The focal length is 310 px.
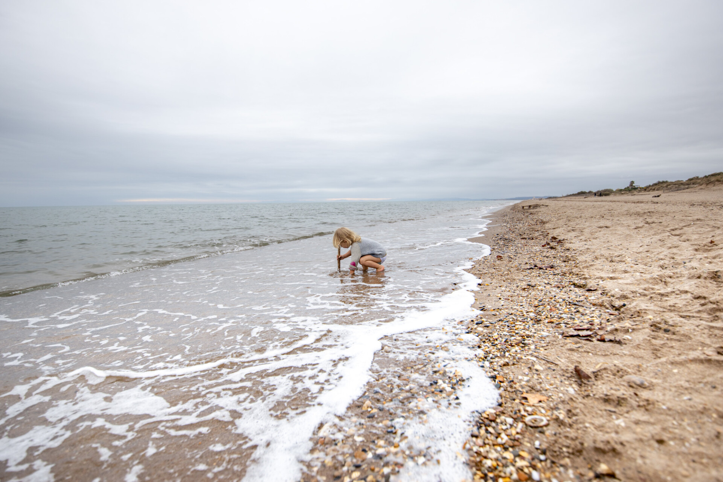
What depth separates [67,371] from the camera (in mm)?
3703

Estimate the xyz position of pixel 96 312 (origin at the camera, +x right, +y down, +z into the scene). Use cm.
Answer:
(-513, 139, 593)

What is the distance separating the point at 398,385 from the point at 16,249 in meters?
19.9

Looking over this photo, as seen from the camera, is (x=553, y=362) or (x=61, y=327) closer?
(x=553, y=362)

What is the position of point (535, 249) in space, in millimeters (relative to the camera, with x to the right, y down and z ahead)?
(5284, 258, 9297)

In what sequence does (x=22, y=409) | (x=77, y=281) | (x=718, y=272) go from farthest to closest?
(x=77, y=281), (x=718, y=272), (x=22, y=409)

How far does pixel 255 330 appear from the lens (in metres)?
4.65

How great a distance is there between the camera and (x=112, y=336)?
472cm

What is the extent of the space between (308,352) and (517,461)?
2.55m

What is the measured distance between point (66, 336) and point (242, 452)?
4.50 metres

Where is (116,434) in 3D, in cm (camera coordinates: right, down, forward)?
(-208, 165, 260)

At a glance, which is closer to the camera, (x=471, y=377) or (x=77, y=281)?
(x=471, y=377)

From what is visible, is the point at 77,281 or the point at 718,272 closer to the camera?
the point at 718,272

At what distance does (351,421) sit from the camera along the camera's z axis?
251cm

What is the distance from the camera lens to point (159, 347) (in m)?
4.23

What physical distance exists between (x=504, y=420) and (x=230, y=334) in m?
3.77

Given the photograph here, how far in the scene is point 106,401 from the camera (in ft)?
10.0

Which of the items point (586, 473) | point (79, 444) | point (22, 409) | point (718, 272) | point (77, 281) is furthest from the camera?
point (77, 281)

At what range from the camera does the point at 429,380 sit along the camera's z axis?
9.71ft

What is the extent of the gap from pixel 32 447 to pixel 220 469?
173 cm

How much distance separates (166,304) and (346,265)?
4.79 meters

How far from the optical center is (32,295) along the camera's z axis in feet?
24.3

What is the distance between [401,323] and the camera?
14.9ft
